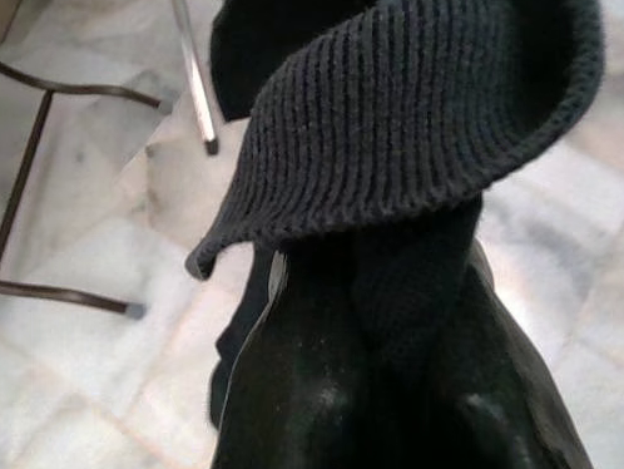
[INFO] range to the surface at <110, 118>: 1.08 m
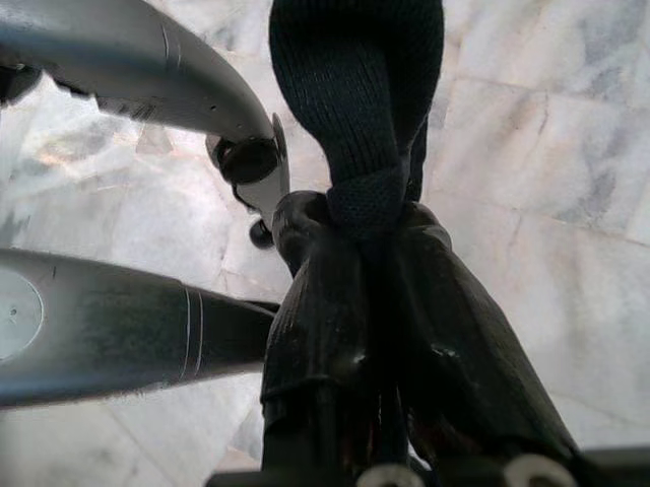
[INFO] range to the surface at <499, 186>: 0.83 m
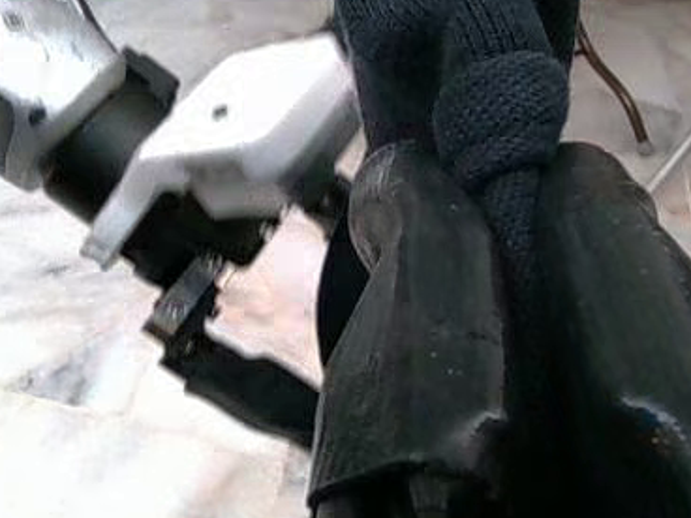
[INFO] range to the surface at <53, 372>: 1.10 m
